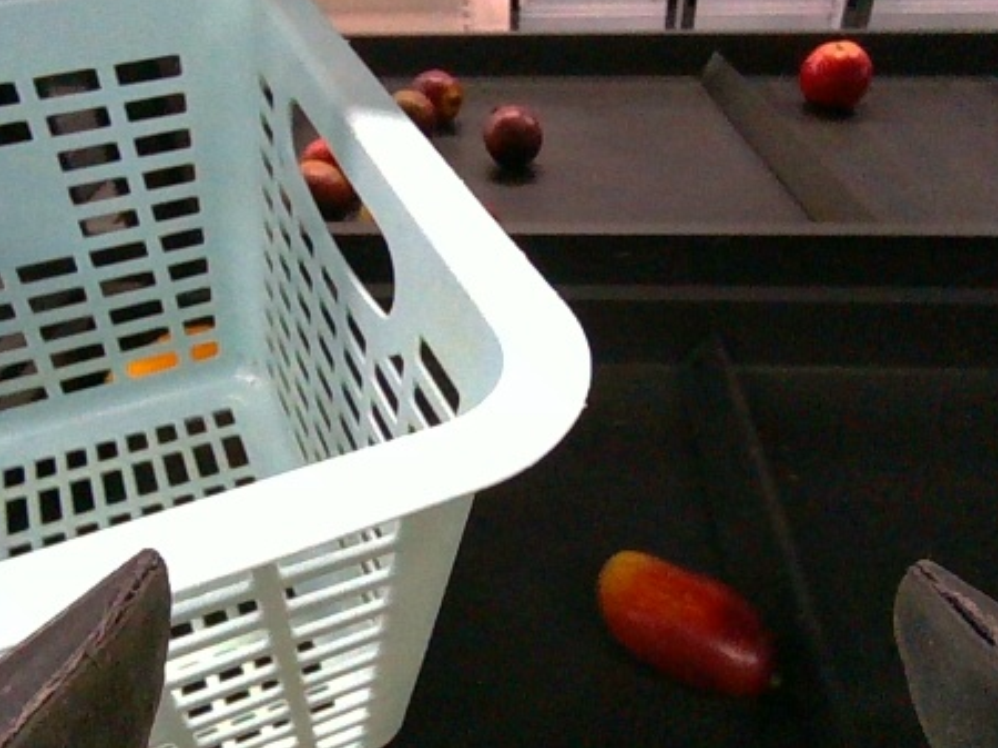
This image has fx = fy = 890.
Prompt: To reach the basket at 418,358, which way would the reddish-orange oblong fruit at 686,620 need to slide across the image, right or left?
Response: left

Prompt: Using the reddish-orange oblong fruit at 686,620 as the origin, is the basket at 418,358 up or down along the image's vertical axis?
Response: up

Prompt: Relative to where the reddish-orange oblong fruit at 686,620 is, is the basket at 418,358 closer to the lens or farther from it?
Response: closer

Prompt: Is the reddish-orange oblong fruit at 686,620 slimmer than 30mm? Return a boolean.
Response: false

